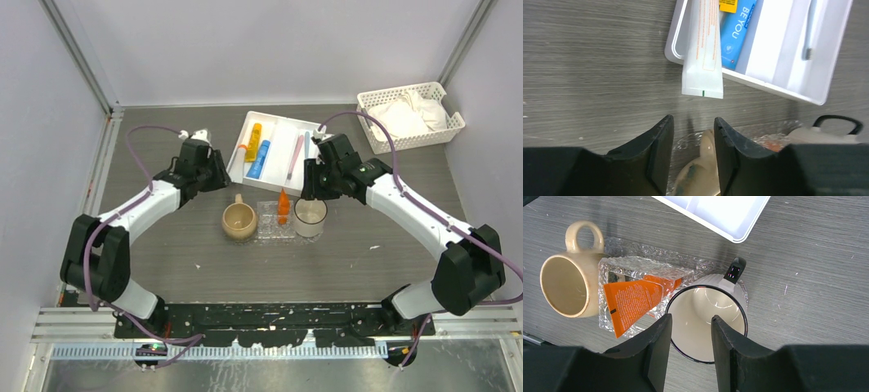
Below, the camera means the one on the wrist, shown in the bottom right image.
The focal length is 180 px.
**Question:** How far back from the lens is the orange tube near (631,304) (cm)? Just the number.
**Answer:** 16.2

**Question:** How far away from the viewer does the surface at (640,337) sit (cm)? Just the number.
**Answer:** 9.3

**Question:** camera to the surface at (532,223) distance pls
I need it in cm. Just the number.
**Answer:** 33.8

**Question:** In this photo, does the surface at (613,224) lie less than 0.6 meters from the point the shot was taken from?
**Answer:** Yes

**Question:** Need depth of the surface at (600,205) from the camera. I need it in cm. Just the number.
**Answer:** 28.9

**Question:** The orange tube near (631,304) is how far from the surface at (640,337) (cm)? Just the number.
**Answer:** 7.6

